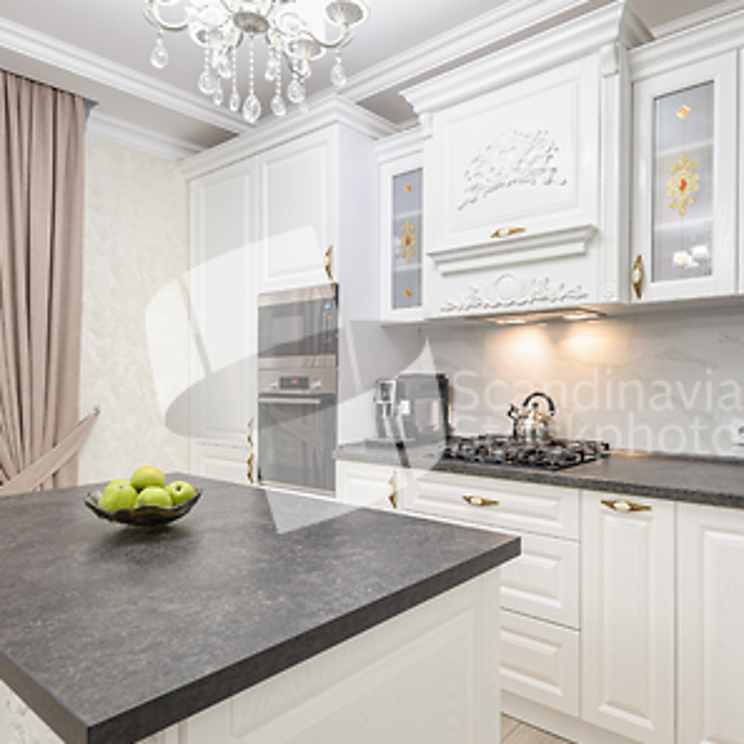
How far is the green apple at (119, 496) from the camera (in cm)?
125.8
